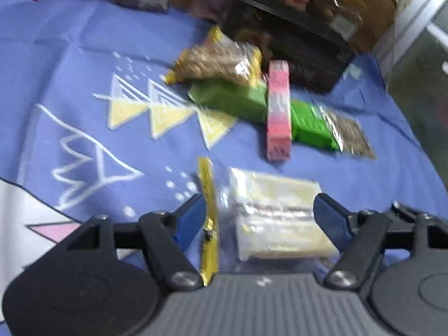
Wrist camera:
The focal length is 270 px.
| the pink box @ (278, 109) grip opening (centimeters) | 2.3 |
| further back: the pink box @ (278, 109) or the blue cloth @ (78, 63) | pink box |
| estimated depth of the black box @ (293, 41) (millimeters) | 345 |
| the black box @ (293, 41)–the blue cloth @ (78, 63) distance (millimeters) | 265 |
